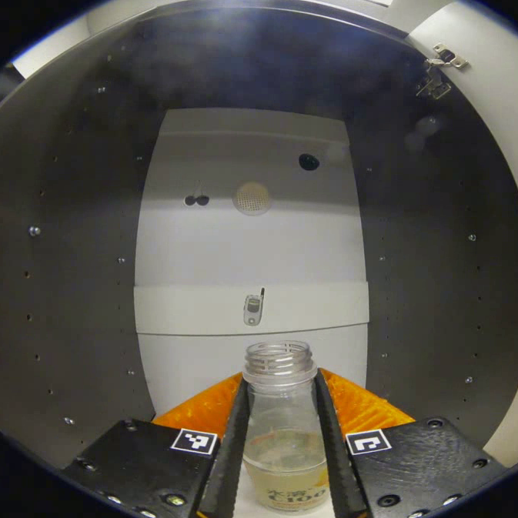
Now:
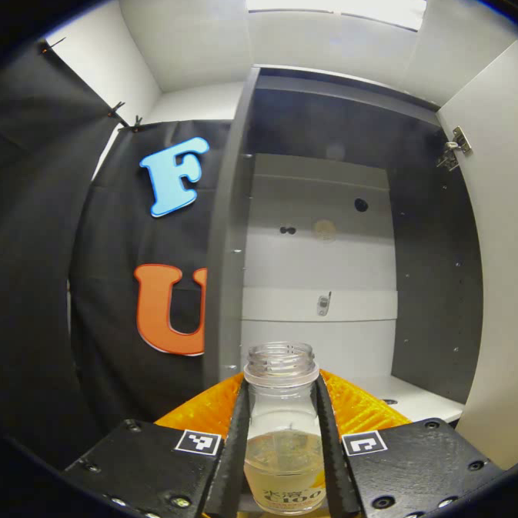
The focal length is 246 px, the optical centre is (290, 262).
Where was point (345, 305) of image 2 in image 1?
[287, 307]
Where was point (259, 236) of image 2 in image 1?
[155, 212]
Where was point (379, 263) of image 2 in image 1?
[337, 242]
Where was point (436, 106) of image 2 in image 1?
[403, 32]
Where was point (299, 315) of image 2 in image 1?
[218, 325]
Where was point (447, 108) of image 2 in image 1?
[421, 29]
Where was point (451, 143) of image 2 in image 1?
[434, 60]
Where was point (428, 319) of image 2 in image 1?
[419, 327]
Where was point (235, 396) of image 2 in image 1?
on the gripper
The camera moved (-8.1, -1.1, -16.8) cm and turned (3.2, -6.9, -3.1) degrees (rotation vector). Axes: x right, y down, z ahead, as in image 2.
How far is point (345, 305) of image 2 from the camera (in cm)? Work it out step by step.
Same point in image 1: (287, 307)
Lens distortion: too large to triangulate
Depth by eye ≈ 49.1 cm
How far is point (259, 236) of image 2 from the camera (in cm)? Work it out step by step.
Same point in image 1: (155, 212)
Lens distortion: too large to triangulate
Depth by eye ≈ 49.4 cm
